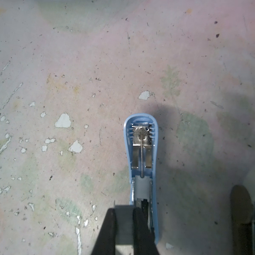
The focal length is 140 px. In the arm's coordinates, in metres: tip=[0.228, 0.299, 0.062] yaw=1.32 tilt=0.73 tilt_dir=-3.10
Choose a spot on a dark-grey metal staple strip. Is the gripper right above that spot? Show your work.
Dark-grey metal staple strip: at (123, 227)
Spot straight below the gripper: (120, 215)
Offset right in the picture ≈ 0.003 m
Offset up in the picture ≈ -0.003 m
Picture right, in the arm's axes = (cos(yaw), sin(yaw)) = (cos(1.32), sin(1.32)) = (0.248, 0.969)
Picture up, in the arm's axes = (-sin(yaw), cos(yaw)) = (-0.969, 0.248)
Move = offset right × picture right + offset up × picture up = 0.003 × (0.248, 0.969) + (-0.003) × (-0.969, 0.248) = (0.004, 0.002) m
Goal = tip + move = (0.228, 0.299) + (0.004, 0.002) = (0.232, 0.301) m
Length of the move = √(0.004² + 0.002²) = 0.004 m
Lined up (within 0.02 m)? 0.004 < 0.02, so yes
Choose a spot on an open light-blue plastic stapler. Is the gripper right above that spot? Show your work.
Open light-blue plastic stapler: at (142, 154)
Spot straight below the gripper: (120, 215)
Offset right in the picture ≈ 0.012 m
Offset up in the picture ≈ 0.039 m
Picture right, in the arm's axes = (cos(yaw), sin(yaw)) = (cos(1.32), sin(1.32)) = (0.248, 0.969)
Picture up, in the arm's axes = (-sin(yaw), cos(yaw)) = (-0.969, 0.248)
Move = offset right × picture right + offset up × picture up = 0.012 × (0.248, 0.969) + 0.039 × (-0.969, 0.248) = (-0.035, 0.021) m
Goal = tip + move = (0.228, 0.299) + (-0.035, 0.021) = (0.193, 0.320) m
Length of the move = √((-0.035)² + 0.021²) = 0.041 m
Lined up (within 0.02 m)? 0.041 ≥ 0.02, so no
